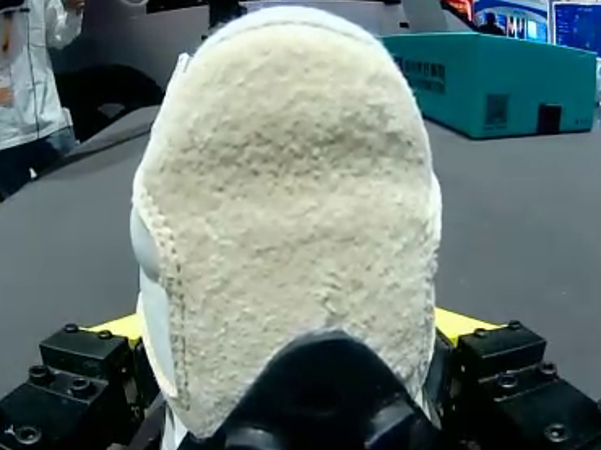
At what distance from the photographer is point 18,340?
13.5 centimetres

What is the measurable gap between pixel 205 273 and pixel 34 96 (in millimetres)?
1357

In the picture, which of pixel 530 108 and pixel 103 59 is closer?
pixel 530 108

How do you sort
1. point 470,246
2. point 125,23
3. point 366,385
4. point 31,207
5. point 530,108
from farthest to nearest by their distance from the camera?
point 125,23
point 530,108
point 31,207
point 470,246
point 366,385

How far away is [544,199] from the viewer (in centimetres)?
24.5

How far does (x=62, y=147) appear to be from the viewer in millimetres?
1063

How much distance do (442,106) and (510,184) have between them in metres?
0.232

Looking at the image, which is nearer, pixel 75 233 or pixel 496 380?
pixel 496 380

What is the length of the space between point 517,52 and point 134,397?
1.671 feet

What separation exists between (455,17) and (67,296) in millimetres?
3192

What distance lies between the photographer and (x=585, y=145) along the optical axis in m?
0.368

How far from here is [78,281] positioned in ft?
0.612

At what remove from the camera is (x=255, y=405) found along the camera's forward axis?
0.051 metres

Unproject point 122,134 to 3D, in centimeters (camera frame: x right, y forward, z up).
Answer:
(-34.2, 58.3, 16.8)

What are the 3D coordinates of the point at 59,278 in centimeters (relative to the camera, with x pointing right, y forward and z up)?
(-16.1, 18.9, -4.1)

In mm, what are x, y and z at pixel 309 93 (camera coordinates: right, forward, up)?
(1, 51, 20)

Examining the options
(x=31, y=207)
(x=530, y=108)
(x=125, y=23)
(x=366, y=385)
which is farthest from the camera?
(x=125, y=23)

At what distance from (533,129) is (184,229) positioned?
1.716 ft

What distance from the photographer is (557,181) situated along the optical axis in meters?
0.273

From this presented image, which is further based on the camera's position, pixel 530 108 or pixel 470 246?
pixel 530 108

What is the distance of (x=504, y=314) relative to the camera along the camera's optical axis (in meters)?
0.145

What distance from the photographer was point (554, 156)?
0.333 metres

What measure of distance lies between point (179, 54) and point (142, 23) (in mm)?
403
